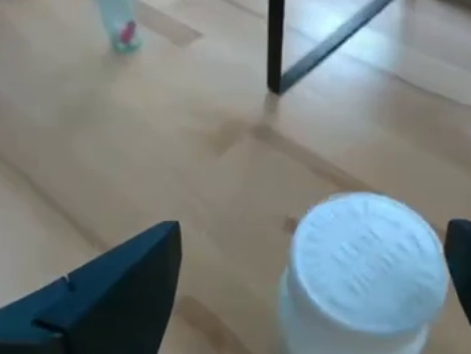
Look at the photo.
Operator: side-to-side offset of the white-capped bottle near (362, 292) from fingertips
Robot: For the white-capped bottle near (362, 292): 1.0 cm right.
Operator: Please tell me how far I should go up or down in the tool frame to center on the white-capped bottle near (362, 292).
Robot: 1.2 cm down in the tool frame.
